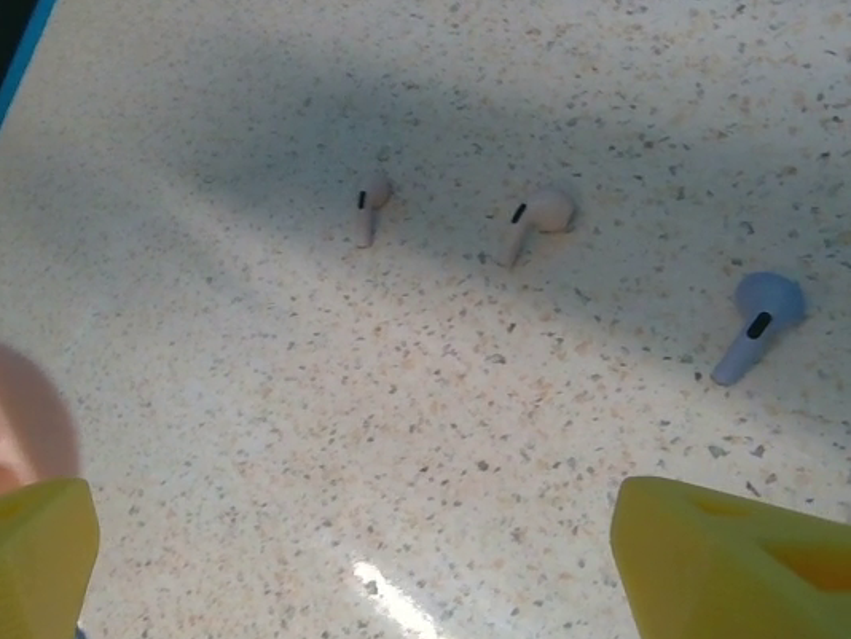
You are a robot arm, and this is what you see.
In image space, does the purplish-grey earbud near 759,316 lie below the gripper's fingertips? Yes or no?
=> No.
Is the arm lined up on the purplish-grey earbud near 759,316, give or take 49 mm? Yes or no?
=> No.
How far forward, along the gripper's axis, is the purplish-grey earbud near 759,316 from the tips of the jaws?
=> About 73 mm.
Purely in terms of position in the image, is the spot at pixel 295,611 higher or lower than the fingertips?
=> Lower.
